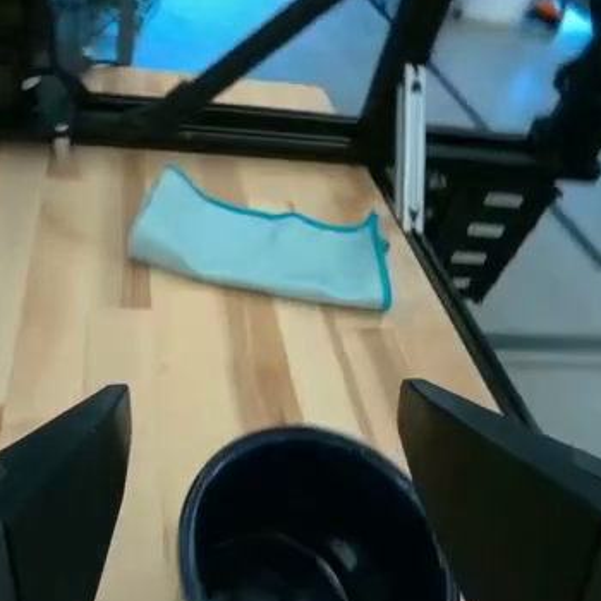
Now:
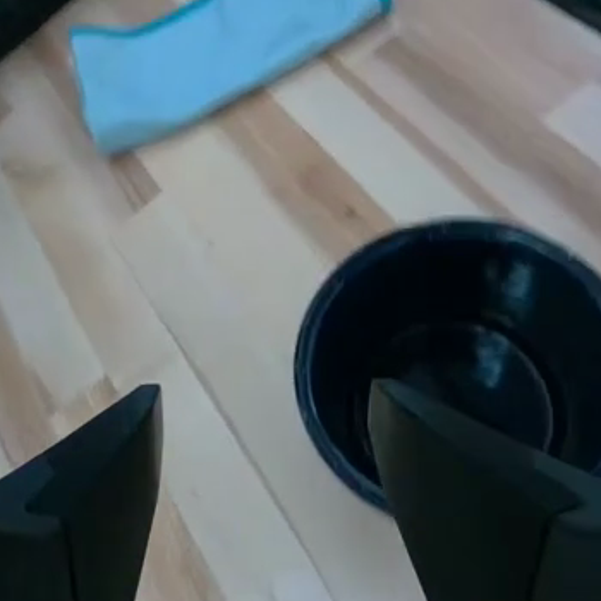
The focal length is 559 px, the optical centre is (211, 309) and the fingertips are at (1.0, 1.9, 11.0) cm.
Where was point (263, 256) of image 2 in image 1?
[195, 404]
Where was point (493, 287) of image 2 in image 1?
[361, 524]
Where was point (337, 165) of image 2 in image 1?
[290, 381]
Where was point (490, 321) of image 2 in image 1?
[335, 560]
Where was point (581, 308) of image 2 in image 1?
[425, 568]
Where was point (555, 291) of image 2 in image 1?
[405, 546]
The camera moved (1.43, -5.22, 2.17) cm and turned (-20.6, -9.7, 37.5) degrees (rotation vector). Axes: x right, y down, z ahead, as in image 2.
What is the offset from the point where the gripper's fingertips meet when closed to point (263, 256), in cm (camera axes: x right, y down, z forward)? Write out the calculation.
In image 1: (195, 404)
Lens distortion: small
Corrected for the turn = (195, 404) rotated by (20.6, 9.7, -37.5) degrees = (282, 174)
Parallax in y = 174 - 256 = -82 px
Pixels from centre = 174 - 309 = -135 px
Depth = (focal length × move down - pixels from centre × move ahead) / parallax = (559 × (-5.22) - (-135) × 2.17) / (-82) = (-2917.98 - (-292.95)) / (-82) = -2625.03 / (-82) = 32.0 cm
Right of the camera = (x - centre x) × depth / focal length = (263 - 211) × 32.0 / 559 = 3.0 cm
Down from the camera = (y - centre y) × depth / focal length = (256 - 309) × 32.0 / 559 = -3.0 cm
Offset = (right, down, depth) - fingertips = (3.0, -3.0, 32.0) - (1.0, 1.9, 11.0) = (2.0, -4.9, 21.0) cm
Between the fingers? no
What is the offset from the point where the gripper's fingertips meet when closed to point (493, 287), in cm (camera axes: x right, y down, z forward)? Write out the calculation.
In image 1: (361, 524)
Lens distortion: small
Corrected for the turn = (361, 524) rotated by (20.6, 9.7, -37.5) degrees = (497, 165)
Parallax in y = 165 - 287 = -122 px
Pixels from centre = 165 - 309 = -144 px
Depth = (focal length × move down - pixels from centre × move ahead) / parallax = (559 × (-5.22) - (-144) × 2.17) / (-122) = (-2917.98 - (-312.48)) / (-122) = -2605.5 / (-122) = 21.4 cm
Right of the camera = (x - centre x) × depth / focal length = (493 - 211) × 21.4 / 559 = 10.8 cm
Down from the camera = (y - centre y) × depth / focal length = (287 - 309) × 21.4 / 559 = -0.8 cm
Offset = (right, down, depth) - fingertips = (10.8, -0.8, 21.4) - (1.0, 1.9, 11.0) = (9.8, -2.7, 10.4) cm
Between the fingers? no
